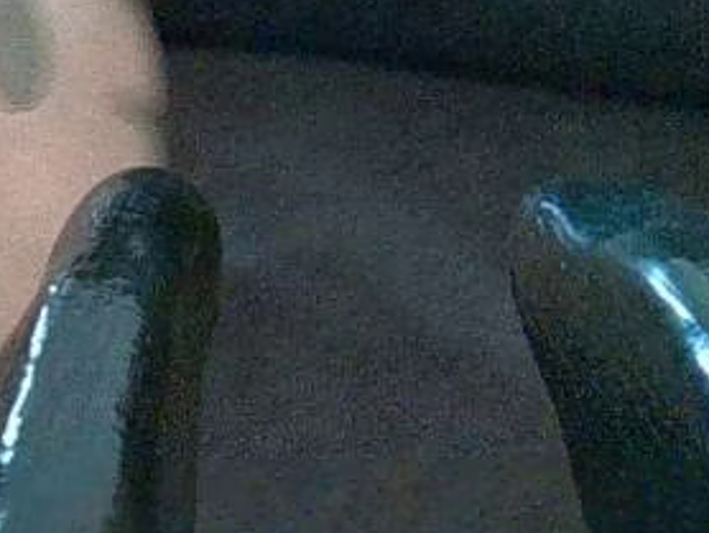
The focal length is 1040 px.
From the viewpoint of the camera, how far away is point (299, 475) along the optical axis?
31.8 cm

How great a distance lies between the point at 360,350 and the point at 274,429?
40 millimetres

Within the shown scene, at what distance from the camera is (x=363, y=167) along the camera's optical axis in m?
0.408

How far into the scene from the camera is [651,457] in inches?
2.95

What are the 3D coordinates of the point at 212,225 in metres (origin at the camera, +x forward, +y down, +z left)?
(0.099, -0.004, 0.014)

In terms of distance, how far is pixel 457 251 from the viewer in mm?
373

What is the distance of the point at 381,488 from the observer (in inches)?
12.36

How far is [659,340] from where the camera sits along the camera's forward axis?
0.237ft

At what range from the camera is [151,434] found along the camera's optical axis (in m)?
0.061

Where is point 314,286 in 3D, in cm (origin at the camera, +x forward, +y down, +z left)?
(36.5, 0.7, 1.5)

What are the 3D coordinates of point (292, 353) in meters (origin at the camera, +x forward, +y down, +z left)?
(0.347, 0.028, 0.022)

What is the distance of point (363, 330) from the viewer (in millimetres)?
351

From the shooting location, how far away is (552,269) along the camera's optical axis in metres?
0.091
